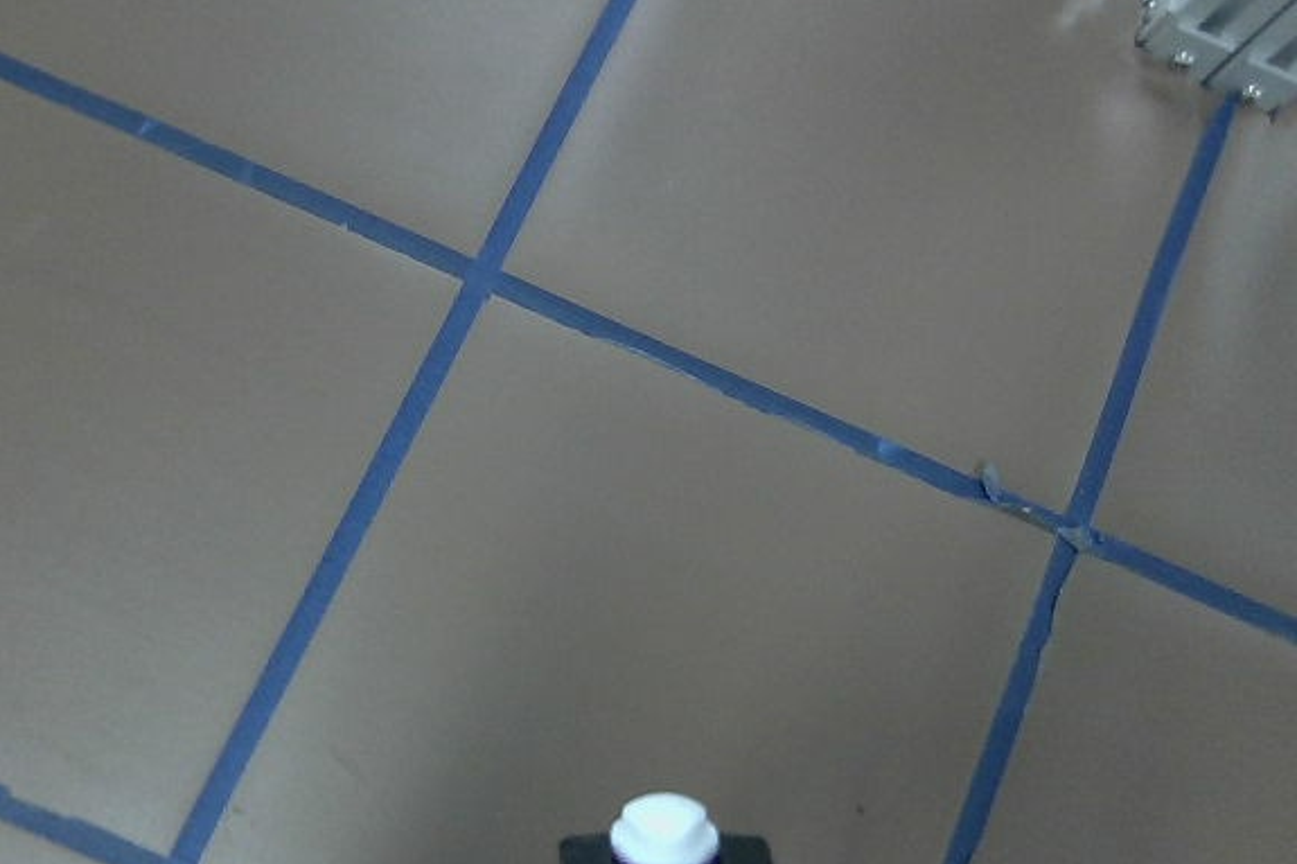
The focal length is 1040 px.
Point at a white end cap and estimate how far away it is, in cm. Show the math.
Position in the image: (662, 838)
Endpoints: (612, 833), (718, 833)
Apparent size = 718 - 612 = 106 px
Actual size ~ 1.4 cm
Distance from the camera = focal length * actual size / apparent size = 1040 * 1.4 / 106 = 13.7 cm
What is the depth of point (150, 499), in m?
0.368
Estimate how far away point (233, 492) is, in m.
0.371
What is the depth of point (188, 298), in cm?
38.4
